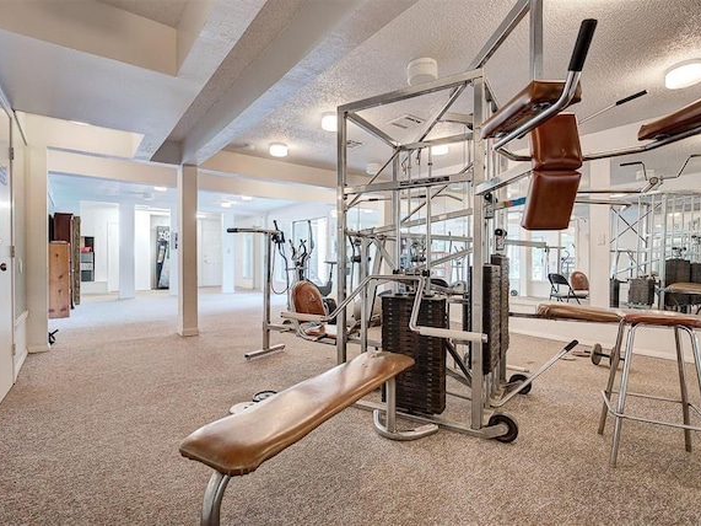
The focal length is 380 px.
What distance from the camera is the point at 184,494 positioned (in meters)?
1.59

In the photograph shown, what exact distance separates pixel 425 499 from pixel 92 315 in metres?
7.00

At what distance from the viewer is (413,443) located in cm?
206

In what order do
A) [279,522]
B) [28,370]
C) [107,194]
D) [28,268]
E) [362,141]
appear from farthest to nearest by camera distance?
[107,194]
[362,141]
[28,268]
[28,370]
[279,522]

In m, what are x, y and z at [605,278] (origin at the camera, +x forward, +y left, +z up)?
(4.50, -2.99, -0.18)

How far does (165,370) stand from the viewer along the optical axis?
3.37 metres

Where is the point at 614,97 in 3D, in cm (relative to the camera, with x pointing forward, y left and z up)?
(365, -251, 157)

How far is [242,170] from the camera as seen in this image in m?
5.61

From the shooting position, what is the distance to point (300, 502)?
5.10 feet

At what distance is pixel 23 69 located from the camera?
2510mm

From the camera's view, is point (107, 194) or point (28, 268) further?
point (107, 194)

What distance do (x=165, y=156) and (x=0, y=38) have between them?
266cm

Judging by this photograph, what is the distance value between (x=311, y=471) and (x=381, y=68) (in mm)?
2899

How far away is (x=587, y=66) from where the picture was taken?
3.09 metres

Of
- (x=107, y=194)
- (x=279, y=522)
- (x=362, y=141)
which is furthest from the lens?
(x=107, y=194)

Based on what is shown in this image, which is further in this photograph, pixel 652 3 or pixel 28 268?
pixel 28 268

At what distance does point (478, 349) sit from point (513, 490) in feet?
2.22

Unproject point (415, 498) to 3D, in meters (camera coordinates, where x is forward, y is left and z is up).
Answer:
(1.59, -0.27, -0.99)

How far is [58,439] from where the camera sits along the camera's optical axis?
81.3 inches

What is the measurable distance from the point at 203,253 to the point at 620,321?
1334 cm

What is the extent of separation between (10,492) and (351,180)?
19.5ft

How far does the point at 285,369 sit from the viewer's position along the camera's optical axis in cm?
348
